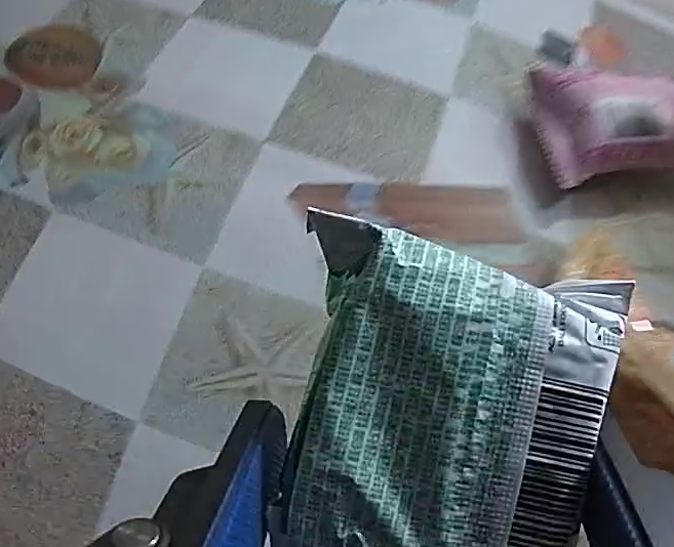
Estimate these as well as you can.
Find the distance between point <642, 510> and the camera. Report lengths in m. Close to 0.078 m.
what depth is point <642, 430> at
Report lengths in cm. That's 18.7 cm.
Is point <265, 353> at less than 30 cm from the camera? Yep
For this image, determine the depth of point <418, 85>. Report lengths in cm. Approximately 28.4 cm.
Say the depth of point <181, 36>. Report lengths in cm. The depth is 27.9 cm.
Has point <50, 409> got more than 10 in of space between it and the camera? Nope
